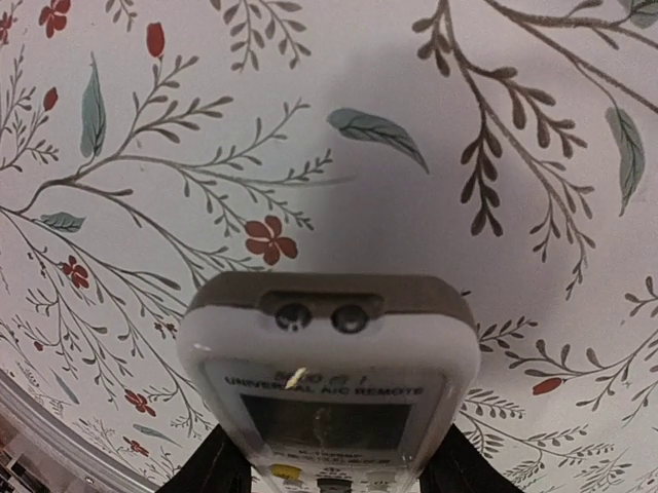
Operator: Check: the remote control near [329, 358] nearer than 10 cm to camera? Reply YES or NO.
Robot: YES
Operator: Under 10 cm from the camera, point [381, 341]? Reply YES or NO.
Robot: YES
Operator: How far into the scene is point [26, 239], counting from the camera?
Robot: 11.3 cm
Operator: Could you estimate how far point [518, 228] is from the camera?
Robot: 7.8 cm
